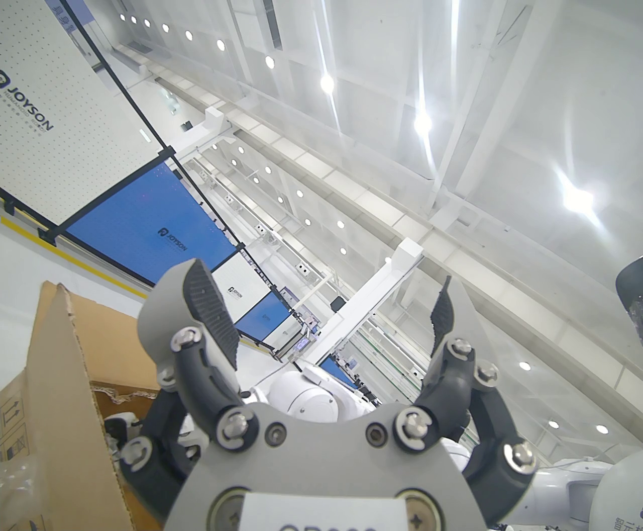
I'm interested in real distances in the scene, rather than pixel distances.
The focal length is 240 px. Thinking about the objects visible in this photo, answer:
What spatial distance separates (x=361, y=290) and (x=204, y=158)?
34.784 feet

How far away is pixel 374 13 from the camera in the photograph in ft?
20.263

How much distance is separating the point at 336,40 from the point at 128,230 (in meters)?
8.895

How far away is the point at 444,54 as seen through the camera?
5838 mm

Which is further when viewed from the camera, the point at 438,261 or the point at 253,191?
the point at 253,191

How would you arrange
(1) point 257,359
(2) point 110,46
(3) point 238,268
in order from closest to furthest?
(3) point 238,268, (1) point 257,359, (2) point 110,46

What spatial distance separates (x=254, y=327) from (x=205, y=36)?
13339 millimetres

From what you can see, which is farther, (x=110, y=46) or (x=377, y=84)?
(x=110, y=46)

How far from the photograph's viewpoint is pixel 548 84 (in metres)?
4.694

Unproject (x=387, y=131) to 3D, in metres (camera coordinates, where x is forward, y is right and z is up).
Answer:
(8.253, 2.034, 4.638)

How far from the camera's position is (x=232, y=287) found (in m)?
3.588

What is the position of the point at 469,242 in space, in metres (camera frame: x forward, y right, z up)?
(8.368, 4.972, 0.816)

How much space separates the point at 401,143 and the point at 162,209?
813.6 centimetres

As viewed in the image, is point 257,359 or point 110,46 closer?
point 257,359

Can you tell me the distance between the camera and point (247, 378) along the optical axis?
3.375m

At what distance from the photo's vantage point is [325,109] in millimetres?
9134

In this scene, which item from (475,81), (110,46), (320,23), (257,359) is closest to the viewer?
(257,359)

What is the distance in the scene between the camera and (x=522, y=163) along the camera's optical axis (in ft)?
20.169

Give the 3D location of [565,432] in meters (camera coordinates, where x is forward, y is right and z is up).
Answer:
(7.956, 8.812, -6.225)

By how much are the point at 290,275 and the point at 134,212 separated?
7887 millimetres

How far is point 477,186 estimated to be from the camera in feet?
24.373

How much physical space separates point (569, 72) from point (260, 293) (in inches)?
298.86

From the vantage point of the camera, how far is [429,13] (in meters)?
5.427
